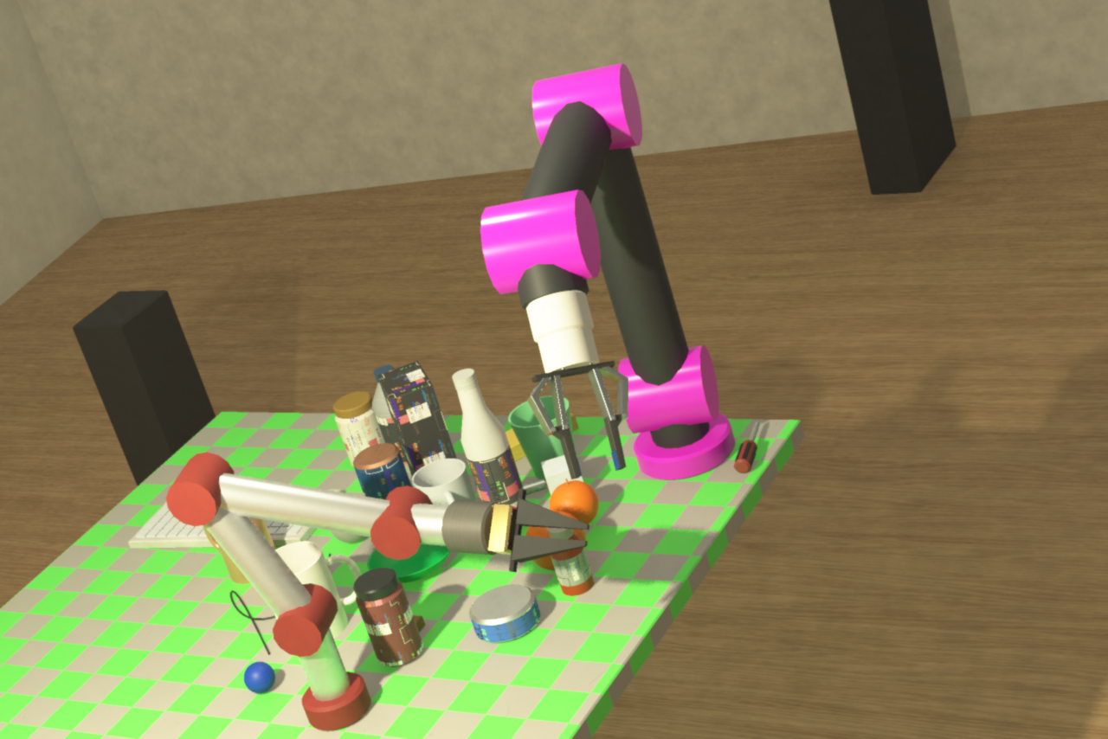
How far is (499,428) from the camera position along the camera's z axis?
2.77 meters

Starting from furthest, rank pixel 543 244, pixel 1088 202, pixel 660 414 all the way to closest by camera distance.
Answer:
pixel 1088 202 → pixel 660 414 → pixel 543 244

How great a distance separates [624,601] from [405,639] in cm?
27.4

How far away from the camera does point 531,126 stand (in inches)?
241.42

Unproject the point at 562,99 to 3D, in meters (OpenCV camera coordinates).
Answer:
(0.010, -0.335, 2.593)

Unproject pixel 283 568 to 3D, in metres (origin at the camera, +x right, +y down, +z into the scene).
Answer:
(-0.317, 0.233, 2.447)

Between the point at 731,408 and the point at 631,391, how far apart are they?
5.732ft

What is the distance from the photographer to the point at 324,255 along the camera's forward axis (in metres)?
6.02

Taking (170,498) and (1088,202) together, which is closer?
(170,498)

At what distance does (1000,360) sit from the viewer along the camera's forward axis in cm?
439.0

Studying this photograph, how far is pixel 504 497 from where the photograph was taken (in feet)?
9.17

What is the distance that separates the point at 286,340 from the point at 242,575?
268.4cm

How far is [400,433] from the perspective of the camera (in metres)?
2.93

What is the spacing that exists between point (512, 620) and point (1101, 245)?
2.60m

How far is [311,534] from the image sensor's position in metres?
2.96

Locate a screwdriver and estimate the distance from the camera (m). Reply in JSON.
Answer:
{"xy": [747, 453], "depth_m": 2.791}

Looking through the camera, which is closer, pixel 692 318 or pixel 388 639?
pixel 388 639

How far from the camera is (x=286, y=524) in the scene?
297.5cm
